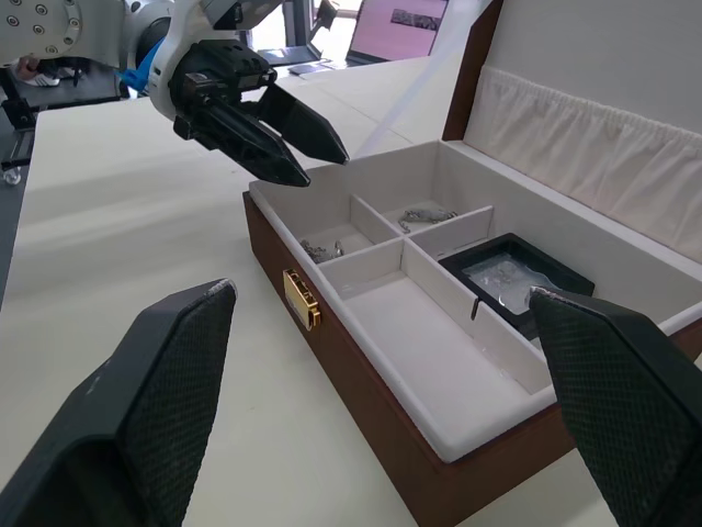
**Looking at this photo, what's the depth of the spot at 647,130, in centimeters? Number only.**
23.3

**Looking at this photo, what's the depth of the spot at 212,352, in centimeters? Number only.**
8.6

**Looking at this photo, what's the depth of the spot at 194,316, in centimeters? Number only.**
7.7

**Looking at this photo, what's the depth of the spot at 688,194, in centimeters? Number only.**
22.1

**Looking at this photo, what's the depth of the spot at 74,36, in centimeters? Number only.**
26.7

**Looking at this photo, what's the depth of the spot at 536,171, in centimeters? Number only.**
29.7

